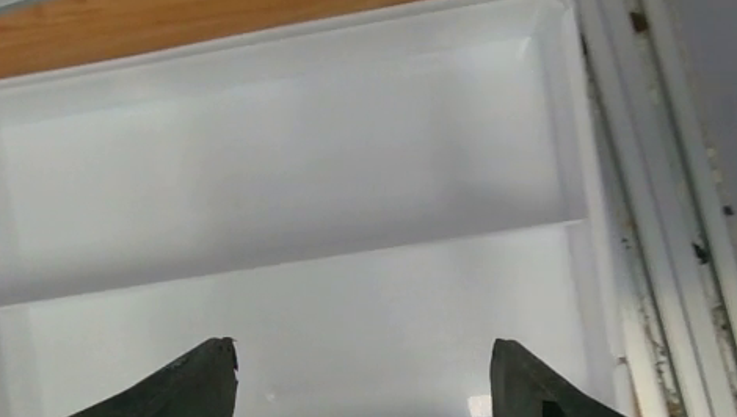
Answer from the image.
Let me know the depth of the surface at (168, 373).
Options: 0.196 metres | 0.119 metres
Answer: 0.119 metres
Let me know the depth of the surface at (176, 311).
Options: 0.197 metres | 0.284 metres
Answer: 0.284 metres
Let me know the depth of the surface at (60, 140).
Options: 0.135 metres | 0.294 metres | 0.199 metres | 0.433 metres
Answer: 0.294 metres
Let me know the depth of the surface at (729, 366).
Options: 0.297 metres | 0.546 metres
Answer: 0.297 metres
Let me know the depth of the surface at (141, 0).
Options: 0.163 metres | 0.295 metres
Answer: 0.295 metres
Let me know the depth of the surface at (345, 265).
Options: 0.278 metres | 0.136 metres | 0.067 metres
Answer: 0.278 metres
